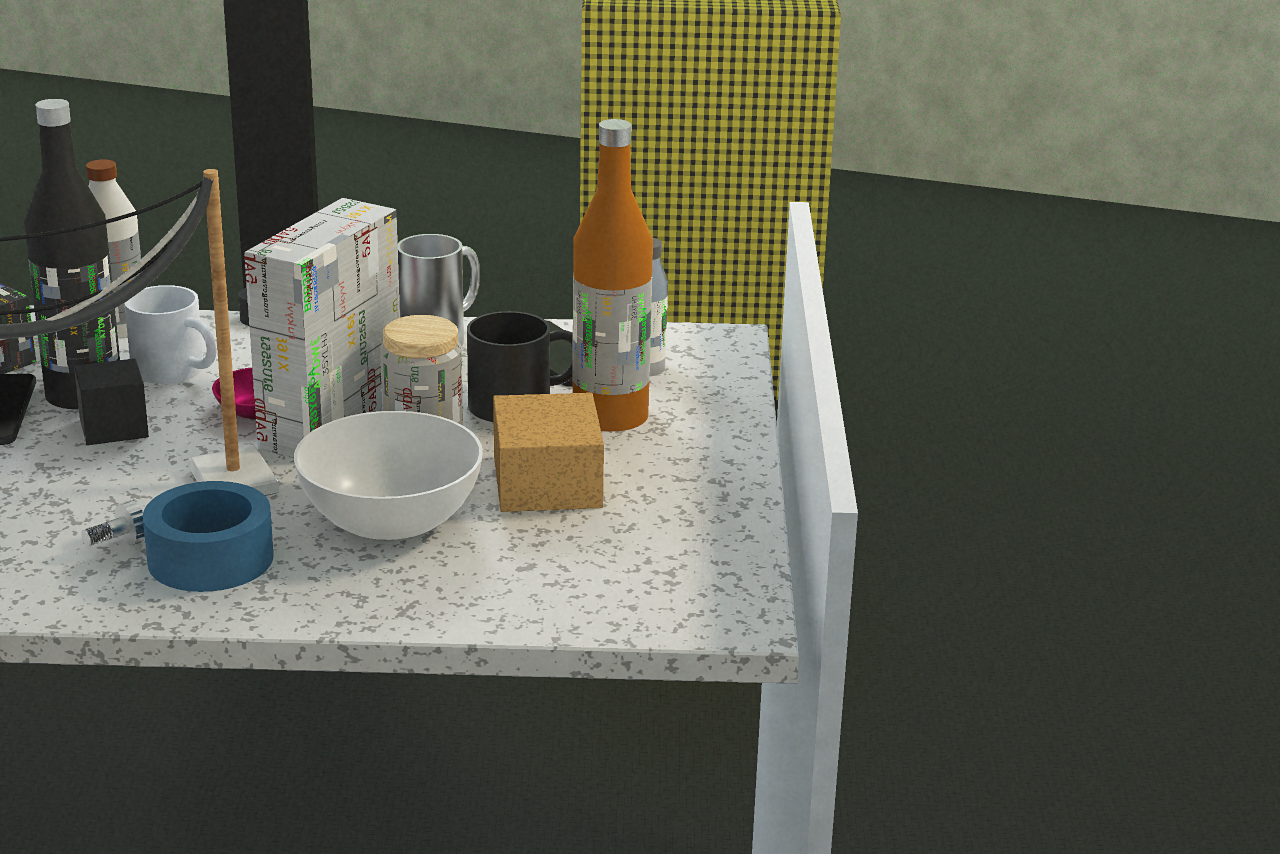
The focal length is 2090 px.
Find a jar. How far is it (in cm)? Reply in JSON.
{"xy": [422, 367], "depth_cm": 194.7}
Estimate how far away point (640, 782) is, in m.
2.789
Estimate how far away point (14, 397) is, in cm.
205.7
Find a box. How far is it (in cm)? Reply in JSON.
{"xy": [320, 319], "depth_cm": 192.4}
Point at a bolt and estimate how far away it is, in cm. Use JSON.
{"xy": [118, 526], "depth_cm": 180.6}
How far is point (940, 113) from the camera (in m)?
4.802
